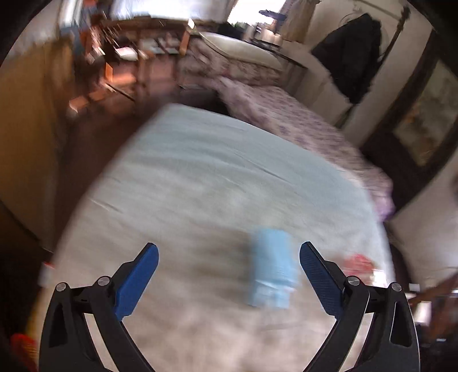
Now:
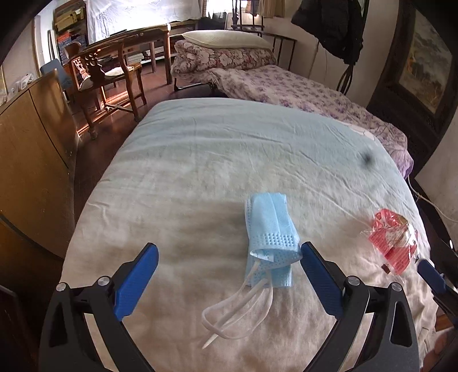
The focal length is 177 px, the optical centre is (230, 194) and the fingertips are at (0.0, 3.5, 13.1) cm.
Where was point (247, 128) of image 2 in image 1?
[258, 160]
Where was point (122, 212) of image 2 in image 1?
[134, 221]
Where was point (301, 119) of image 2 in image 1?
[304, 160]
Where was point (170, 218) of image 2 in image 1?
[185, 237]
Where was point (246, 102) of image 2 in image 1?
[256, 129]
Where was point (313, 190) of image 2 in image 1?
[308, 229]
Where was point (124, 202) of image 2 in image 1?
[136, 210]
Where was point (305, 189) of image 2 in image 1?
[302, 228]
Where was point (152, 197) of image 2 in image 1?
[168, 212]
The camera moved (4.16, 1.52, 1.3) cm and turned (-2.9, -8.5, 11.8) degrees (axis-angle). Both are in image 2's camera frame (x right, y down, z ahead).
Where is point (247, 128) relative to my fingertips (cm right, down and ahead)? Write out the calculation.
Match in image 1: (258, 160)
Lens distortion: small
Corrected for the turn = (258, 160) rotated by (2.9, 8.5, -11.8) degrees = (277, 141)
Parallax in x = 277 - 247 = 30 px
Pixels from centre = 277 - 230 = 47 px
Depth = (focal length · move right - pixels from centre · move ahead) / parallax = (177 · 4.16 - 47 · 1.3) / 30 = (736.32 - 61.1) / 30 = 675.22 / 30 = 22.5 cm
Right of the camera ≈ 2.3 cm
Down from the camera ≈ -8.8 cm
From the fingertips = (right, down, depth) - fingertips = (2.3, -8.8, 22.5) - (0.0, 3.5, 13.1) = (2.3, -12.3, 9.4) cm
Would the fingertips close on that exact spot? no
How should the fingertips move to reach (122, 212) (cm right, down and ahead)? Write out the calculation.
Match in image 1: (134, 221)
Lens distortion: too large to triangulate
Estimated depth ≈ 14.1 cm
Right of the camera ≈ -9.9 cm
Down from the camera ≈ 1.7 cm
From the fingertips = (right, down, depth) - fingertips = (-9.9, 1.7, 14.1) - (0.0, 3.5, 13.1) = (-9.9, -1.8, 1.0) cm
Would the fingertips close on that exact spot? no
